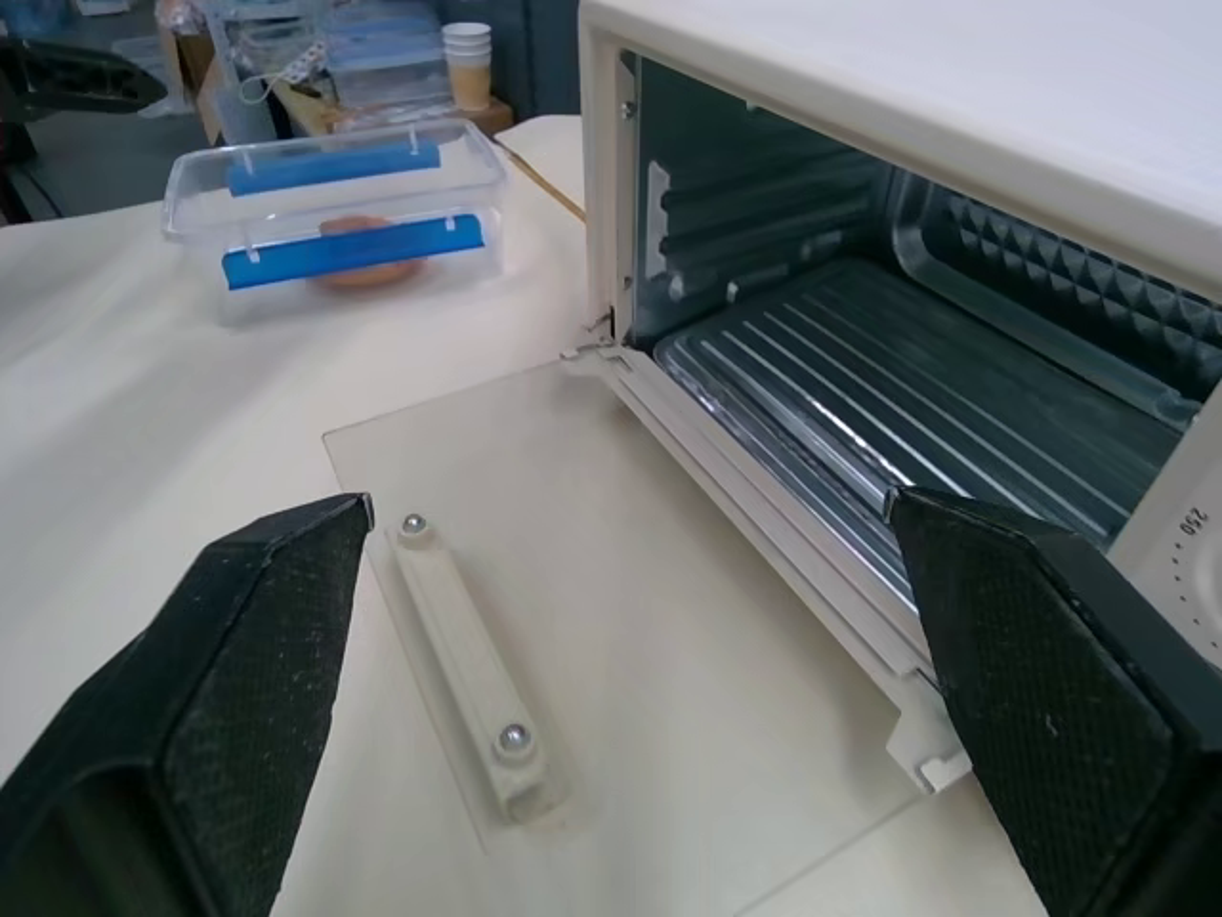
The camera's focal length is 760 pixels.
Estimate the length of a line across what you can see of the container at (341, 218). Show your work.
Physical size ≈ 18.3 cm
Opposite edges: (180, 242), (502, 196)
Size in the image = √((502 - 180)² + (242 - 196)²) = 325 px
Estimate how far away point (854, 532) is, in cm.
27.2
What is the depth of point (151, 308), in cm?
47.4
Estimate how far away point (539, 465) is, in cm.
35.5
